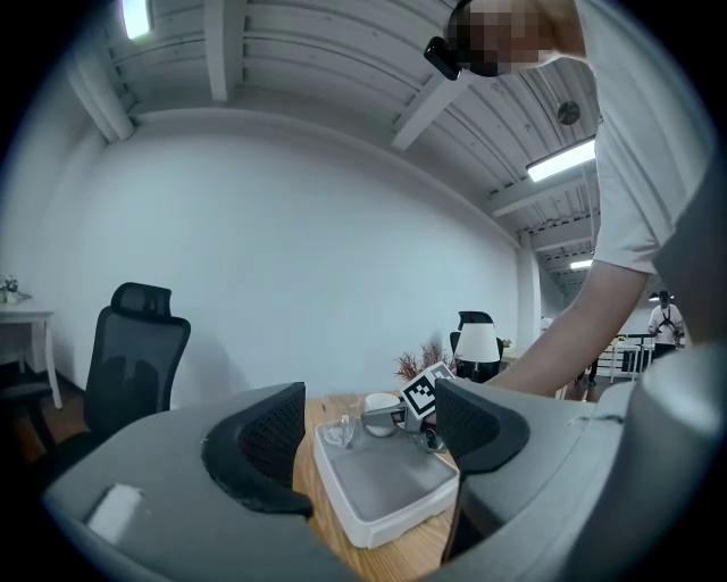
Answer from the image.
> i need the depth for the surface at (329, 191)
1185 mm.
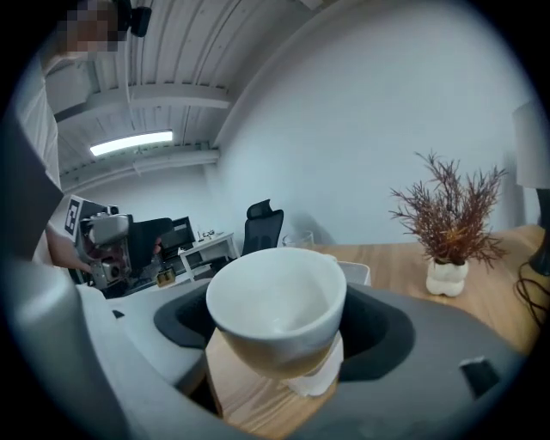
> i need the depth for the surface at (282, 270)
95 mm.
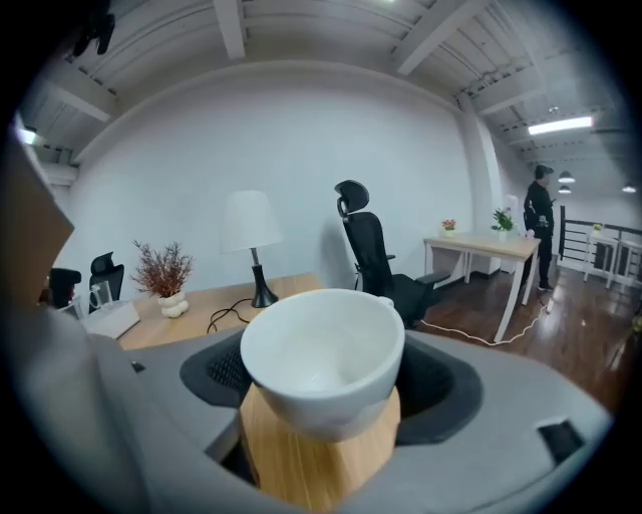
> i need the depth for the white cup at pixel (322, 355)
94 mm.
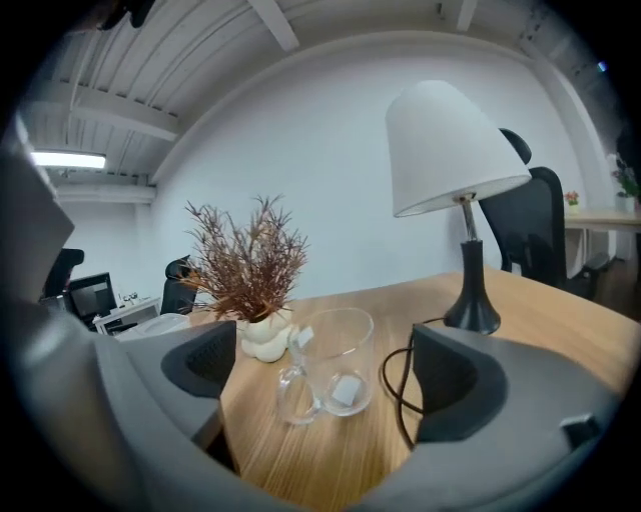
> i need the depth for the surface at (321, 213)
931 mm.
